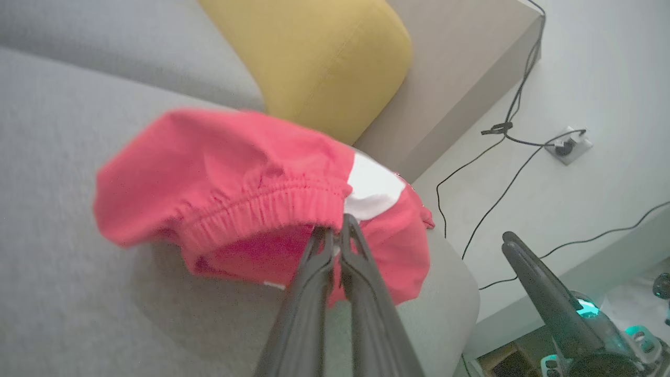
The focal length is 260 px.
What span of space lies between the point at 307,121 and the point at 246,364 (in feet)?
2.020

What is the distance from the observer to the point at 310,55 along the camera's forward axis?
60.6 cm

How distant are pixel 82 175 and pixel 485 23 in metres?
0.892

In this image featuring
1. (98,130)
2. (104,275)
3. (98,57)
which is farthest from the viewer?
(98,57)

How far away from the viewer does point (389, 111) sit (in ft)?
2.723

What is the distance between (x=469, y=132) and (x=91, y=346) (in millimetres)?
1009

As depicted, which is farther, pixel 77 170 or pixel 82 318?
pixel 77 170

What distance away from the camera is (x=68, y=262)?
0.137m

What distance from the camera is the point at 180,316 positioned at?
0.516 feet

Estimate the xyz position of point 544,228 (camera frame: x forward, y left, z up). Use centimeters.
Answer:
(73.9, -62.1, -8.4)

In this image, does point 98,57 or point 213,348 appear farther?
point 98,57

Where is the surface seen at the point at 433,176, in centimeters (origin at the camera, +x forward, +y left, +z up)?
(94.3, -36.2, 8.5)

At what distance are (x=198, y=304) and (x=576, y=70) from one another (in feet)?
3.376

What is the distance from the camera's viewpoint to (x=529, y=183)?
761mm

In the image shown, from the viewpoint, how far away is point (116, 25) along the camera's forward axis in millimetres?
407

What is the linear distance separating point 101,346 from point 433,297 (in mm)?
401

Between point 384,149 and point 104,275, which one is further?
point 384,149

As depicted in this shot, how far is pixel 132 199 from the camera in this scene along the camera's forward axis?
120mm

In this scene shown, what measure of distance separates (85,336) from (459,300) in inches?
19.40

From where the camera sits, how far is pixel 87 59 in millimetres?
362

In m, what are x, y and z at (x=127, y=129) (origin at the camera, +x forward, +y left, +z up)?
(0.232, 0.193, 0.065)

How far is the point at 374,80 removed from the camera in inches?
27.77

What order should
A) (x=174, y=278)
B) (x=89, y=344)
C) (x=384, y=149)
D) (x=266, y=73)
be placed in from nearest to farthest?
(x=89, y=344)
(x=174, y=278)
(x=266, y=73)
(x=384, y=149)
